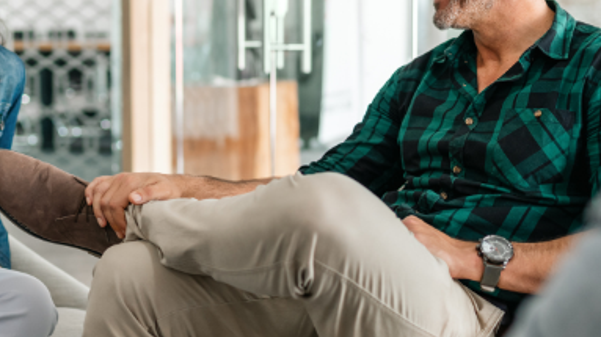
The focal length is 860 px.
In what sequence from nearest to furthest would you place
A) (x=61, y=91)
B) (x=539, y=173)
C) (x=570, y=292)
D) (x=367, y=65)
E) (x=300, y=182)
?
1. (x=570, y=292)
2. (x=300, y=182)
3. (x=539, y=173)
4. (x=367, y=65)
5. (x=61, y=91)

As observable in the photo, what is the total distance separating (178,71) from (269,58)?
0.42 meters

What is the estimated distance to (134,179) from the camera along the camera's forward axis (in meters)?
1.47

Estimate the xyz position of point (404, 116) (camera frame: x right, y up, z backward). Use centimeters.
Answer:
(21, 11, -174)

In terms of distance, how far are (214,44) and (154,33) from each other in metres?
0.30

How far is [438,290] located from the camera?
1.20 m

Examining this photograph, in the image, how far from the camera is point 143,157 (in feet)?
11.8

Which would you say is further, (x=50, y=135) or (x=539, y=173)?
(x=50, y=135)

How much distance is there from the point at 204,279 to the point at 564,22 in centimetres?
80

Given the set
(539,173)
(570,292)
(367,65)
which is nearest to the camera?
(570,292)

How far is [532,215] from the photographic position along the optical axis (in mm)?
1442

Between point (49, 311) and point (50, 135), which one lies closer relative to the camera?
point (49, 311)

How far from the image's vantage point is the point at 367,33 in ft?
10.9

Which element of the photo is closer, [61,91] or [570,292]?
[570,292]

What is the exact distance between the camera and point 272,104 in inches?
139

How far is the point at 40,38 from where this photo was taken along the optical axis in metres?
4.43

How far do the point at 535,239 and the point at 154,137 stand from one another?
7.83ft

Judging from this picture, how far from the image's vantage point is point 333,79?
11.3 feet

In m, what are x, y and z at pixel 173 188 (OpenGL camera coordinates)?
(-0.22, -0.03, -1.49)

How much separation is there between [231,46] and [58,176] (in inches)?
86.8

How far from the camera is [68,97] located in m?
4.51

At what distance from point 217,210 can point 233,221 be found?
49mm

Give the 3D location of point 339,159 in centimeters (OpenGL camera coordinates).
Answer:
(8, 2, -174)
